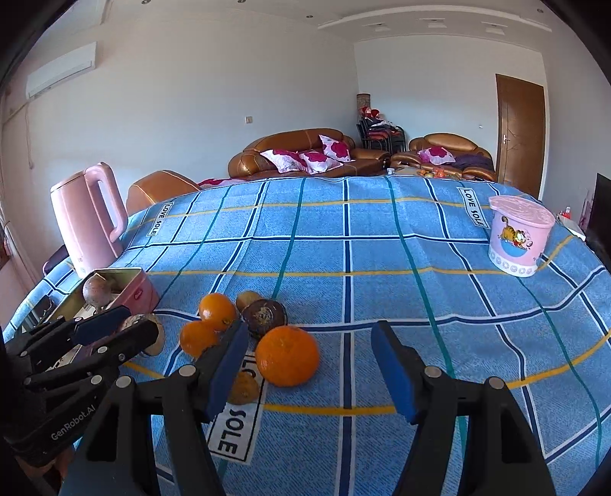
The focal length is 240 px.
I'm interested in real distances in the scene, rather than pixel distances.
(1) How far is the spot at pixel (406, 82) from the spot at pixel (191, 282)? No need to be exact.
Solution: The distance is about 445 cm.
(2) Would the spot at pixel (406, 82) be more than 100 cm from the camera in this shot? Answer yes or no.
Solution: Yes.
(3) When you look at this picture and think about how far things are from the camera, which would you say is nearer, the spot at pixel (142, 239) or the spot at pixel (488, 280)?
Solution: The spot at pixel (488, 280) is closest.
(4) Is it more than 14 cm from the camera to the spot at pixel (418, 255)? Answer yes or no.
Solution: Yes.
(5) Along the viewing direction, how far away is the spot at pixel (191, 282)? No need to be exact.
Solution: I'd say 28 cm.
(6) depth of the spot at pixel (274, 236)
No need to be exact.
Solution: Roughly 34 cm from the viewpoint.
